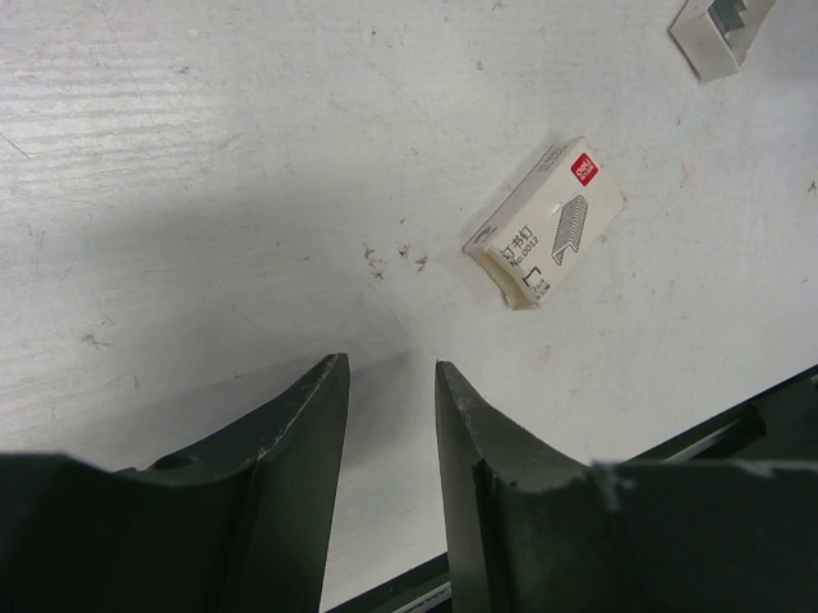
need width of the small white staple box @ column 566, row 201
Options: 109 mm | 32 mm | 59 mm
32 mm
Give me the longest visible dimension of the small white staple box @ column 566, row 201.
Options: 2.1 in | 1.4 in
2.1 in
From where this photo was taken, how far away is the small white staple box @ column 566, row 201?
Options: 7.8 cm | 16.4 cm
16.4 cm
